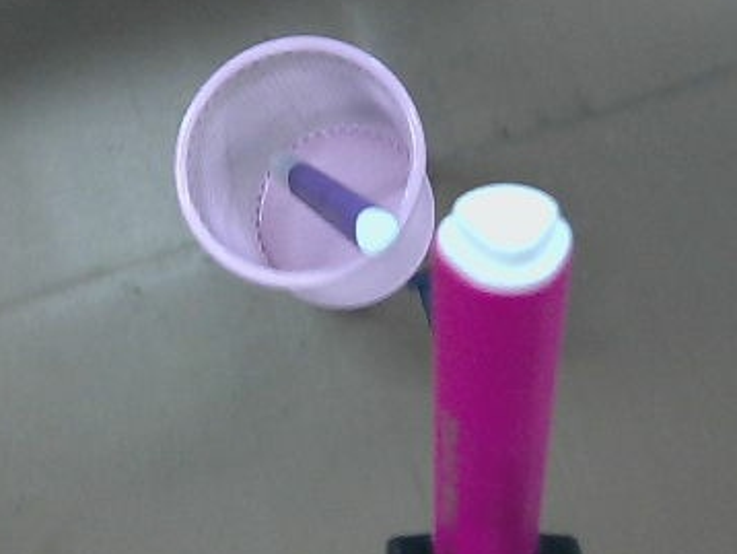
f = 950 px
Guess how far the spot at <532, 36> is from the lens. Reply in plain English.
Its depth is about 43.3 centimetres.

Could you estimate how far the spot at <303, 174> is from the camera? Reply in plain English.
The camera is 37.8 centimetres from the spot at <303, 174>.

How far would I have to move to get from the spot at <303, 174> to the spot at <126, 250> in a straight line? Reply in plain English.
I get 11.3 centimetres.

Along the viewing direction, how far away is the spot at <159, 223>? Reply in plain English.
About 44.5 centimetres.

